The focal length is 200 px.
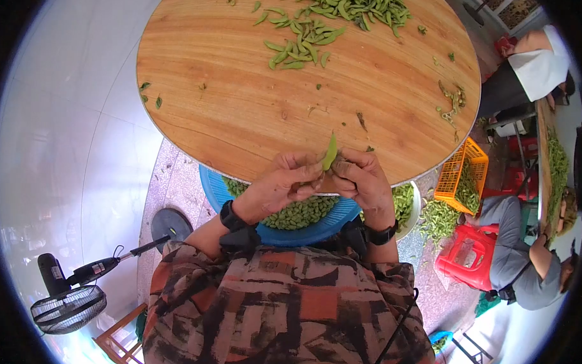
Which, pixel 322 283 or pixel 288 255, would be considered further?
pixel 288 255

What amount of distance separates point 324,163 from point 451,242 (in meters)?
1.506

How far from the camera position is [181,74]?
354mm

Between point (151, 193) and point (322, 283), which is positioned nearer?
point (322, 283)

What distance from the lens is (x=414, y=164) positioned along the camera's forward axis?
1.124 feet

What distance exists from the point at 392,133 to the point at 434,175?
1.081 metres

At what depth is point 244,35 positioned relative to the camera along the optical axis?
351 mm

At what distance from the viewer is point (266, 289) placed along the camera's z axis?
248 mm

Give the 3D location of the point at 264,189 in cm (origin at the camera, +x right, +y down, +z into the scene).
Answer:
(-3.7, 1.1, 27.0)

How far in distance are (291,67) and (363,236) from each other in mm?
350

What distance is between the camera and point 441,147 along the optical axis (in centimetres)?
33.6

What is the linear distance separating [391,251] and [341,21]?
1.715 ft

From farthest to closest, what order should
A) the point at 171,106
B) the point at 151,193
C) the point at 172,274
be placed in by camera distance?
the point at 151,193 > the point at 171,106 > the point at 172,274

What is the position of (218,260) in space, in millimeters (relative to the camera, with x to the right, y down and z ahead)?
(-134, 147, 324)

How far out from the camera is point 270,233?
45.4 centimetres

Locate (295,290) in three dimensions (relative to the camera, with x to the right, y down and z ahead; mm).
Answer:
(6, 158, 254)

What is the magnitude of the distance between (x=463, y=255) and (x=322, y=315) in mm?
1702

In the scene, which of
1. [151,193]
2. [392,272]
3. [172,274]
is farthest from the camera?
[151,193]

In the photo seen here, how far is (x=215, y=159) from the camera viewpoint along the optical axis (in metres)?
0.355

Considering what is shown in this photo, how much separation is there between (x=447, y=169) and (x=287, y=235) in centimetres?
123.1

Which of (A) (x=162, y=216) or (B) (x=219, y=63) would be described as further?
(A) (x=162, y=216)

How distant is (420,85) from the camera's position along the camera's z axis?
0.337m

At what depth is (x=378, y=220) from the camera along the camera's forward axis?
0.302 m
